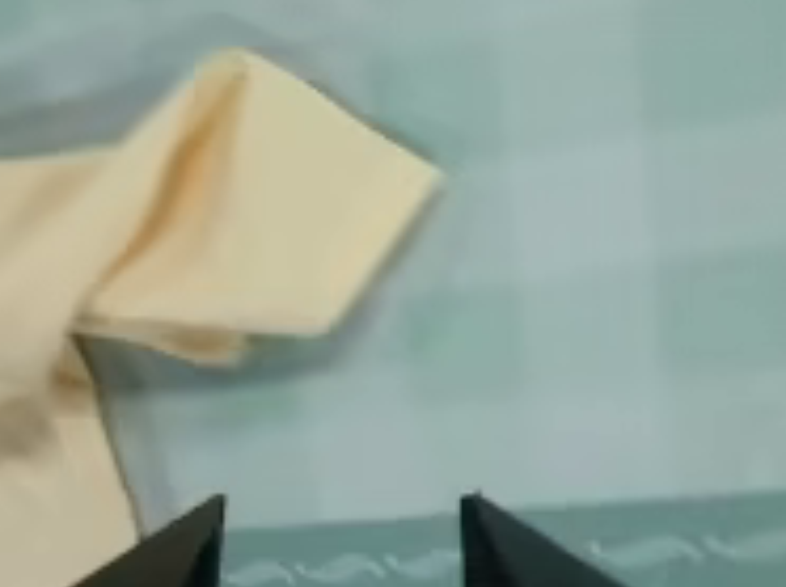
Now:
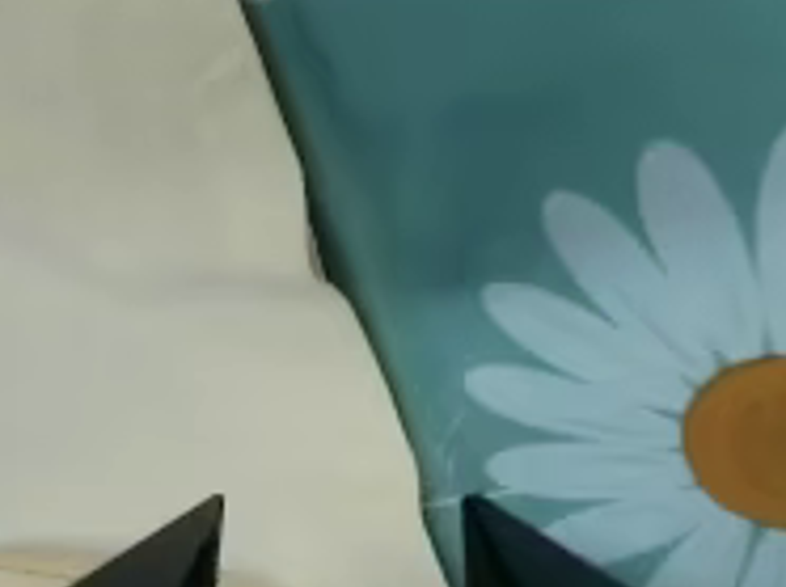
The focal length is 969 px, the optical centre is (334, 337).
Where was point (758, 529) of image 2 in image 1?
out of view
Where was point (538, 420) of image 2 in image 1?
out of view
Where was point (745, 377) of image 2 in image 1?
out of view
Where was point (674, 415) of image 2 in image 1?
out of view
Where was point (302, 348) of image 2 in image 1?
out of view
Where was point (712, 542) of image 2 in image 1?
out of view
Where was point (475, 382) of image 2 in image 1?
out of view
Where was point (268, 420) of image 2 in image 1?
out of view
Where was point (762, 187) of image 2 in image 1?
out of view
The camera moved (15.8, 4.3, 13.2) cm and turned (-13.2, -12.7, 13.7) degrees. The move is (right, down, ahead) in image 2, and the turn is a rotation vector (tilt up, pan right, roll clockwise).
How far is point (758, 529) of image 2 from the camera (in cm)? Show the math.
In image 1: out of view, so can't triangulate
Depth ≈ 18.0 cm
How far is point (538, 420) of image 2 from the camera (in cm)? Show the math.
In image 1: out of view, so can't triangulate
Depth ≈ 19.1 cm
